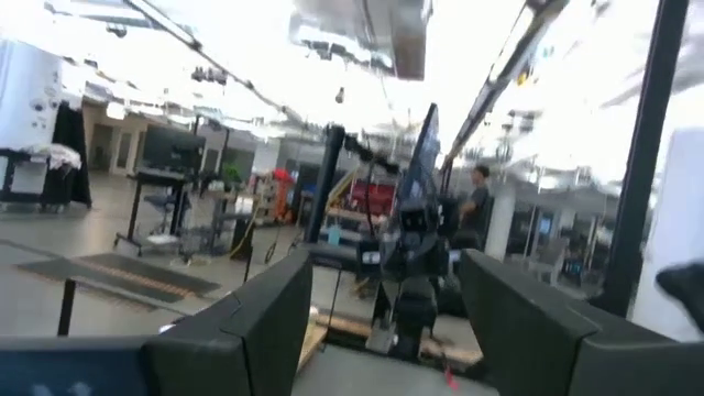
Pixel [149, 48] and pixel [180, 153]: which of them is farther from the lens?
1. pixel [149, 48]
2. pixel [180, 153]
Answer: 1
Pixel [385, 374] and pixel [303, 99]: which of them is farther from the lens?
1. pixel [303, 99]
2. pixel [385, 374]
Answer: 1
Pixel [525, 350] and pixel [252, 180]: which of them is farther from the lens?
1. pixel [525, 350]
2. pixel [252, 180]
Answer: 2
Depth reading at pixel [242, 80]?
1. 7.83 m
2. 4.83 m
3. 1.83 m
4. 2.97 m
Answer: 2
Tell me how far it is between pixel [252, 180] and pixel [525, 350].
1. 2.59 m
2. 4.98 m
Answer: 2
